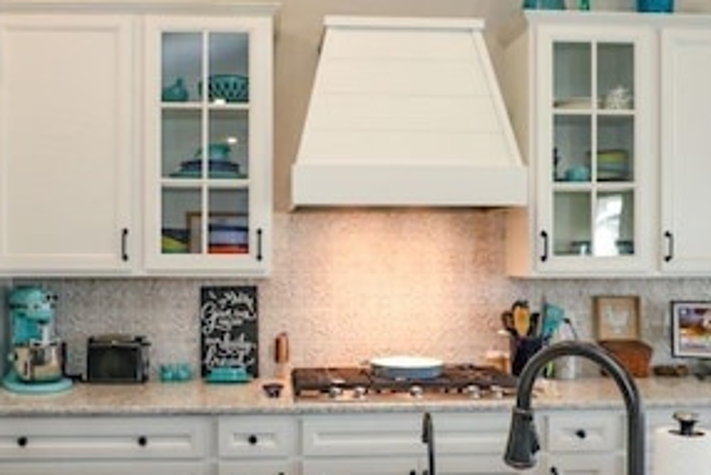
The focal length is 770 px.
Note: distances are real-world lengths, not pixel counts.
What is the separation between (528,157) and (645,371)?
3.54ft

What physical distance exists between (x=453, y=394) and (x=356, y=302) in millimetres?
697

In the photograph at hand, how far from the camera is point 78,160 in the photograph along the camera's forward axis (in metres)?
2.92

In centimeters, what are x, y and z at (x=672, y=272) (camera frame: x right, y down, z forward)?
(128, 15, 319)

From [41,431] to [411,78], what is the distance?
1.91 metres

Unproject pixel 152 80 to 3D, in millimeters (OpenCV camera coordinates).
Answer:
(-794, -606, 2965)

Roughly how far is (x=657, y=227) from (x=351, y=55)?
1.41 meters

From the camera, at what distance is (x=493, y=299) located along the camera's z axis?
11.3ft

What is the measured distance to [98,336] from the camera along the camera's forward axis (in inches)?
124

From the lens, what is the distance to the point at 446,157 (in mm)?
2966

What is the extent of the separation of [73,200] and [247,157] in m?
0.69

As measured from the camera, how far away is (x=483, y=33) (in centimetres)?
342

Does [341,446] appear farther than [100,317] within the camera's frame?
No

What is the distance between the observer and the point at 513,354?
11.0 feet

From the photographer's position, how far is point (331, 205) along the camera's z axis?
9.93ft

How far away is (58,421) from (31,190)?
89 cm

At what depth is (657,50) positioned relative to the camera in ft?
10.5

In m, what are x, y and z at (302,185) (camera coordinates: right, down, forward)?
(-0.20, -0.19, 2.81)

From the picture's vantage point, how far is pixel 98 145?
292cm
